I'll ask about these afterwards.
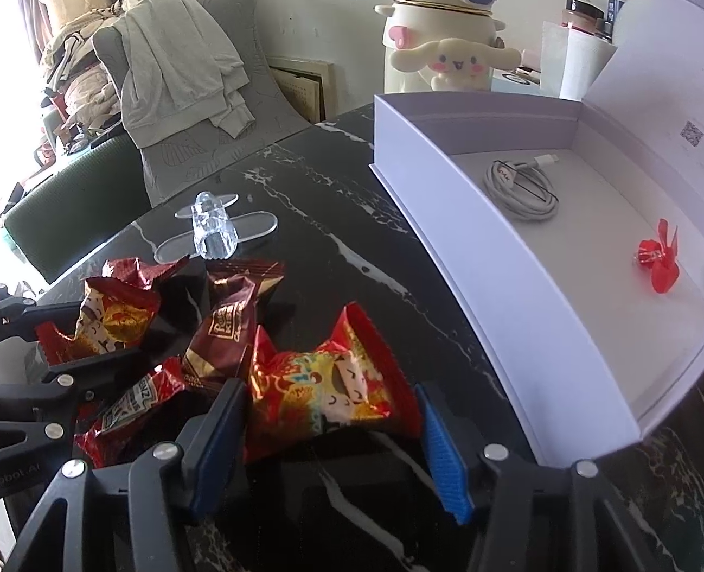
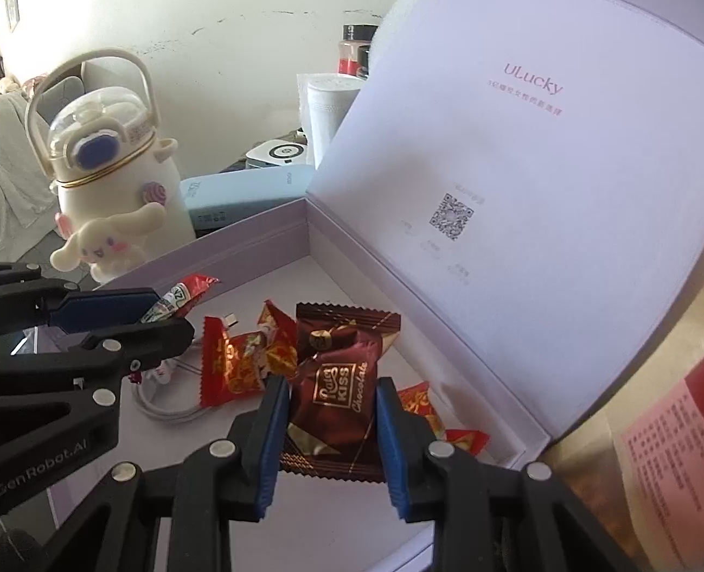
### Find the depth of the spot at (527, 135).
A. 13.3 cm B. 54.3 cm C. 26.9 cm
A

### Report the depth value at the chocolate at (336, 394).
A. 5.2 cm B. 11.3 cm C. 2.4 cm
B

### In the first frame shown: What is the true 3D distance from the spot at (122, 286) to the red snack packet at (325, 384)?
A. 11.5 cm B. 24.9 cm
A

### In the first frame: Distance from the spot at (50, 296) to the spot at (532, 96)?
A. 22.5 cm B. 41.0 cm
B

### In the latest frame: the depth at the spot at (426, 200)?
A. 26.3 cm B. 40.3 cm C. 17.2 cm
C

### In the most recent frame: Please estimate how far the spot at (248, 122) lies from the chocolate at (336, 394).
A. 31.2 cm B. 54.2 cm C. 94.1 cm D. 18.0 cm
B

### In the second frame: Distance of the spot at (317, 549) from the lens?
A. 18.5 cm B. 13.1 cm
B

